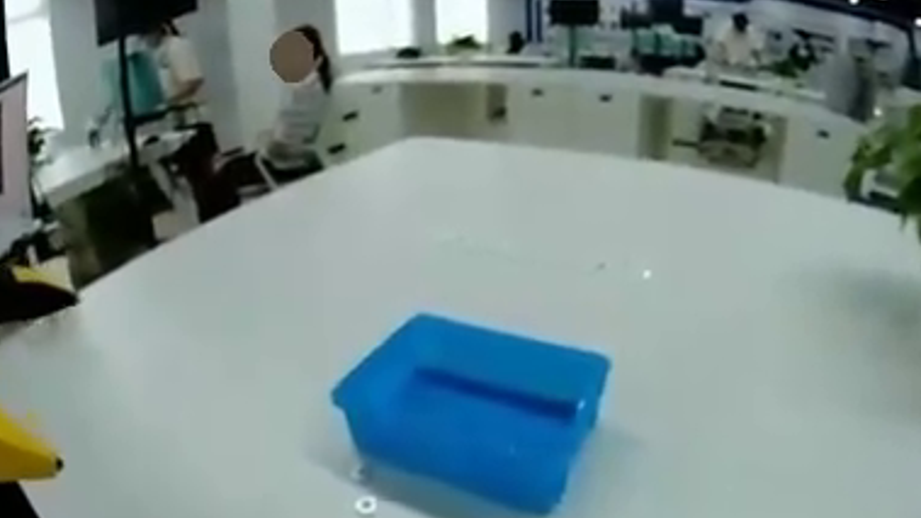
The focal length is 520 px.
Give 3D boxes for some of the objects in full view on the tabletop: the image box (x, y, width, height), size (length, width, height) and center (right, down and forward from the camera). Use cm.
blue plastic bin: [333, 314, 277, 199], [17.6, 12.4, 5.3], [0.8, 10.5, 35.7] cm

